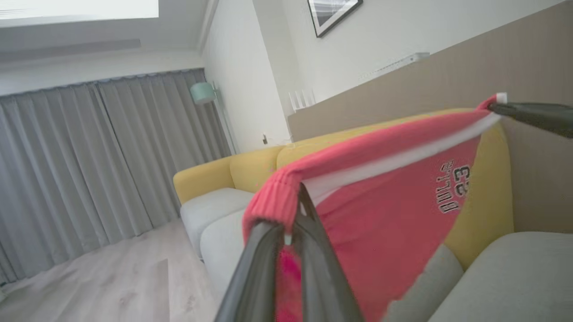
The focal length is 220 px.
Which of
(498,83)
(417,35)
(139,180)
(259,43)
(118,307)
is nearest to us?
(498,83)

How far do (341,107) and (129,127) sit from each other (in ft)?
9.326

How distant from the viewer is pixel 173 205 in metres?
3.060

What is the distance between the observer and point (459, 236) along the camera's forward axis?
0.609m

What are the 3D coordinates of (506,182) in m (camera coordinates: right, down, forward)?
(0.685, 0.037, 0.654)

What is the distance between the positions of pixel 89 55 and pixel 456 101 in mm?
3654

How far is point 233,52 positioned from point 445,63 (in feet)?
6.623

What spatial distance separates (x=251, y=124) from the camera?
2.399m

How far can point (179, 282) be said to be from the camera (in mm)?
1393

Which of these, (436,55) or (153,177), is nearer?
(436,55)

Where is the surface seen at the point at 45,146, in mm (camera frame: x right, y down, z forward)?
(-2778, -273, 2390)

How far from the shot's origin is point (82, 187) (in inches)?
101.57

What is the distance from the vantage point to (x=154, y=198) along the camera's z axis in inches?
115.60

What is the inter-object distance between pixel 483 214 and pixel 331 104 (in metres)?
0.928

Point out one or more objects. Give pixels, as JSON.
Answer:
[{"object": "garment", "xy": [380, 214]}]

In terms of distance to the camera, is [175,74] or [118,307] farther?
[175,74]

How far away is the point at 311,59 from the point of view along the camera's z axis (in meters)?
1.691

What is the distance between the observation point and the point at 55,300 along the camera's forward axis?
1564 mm
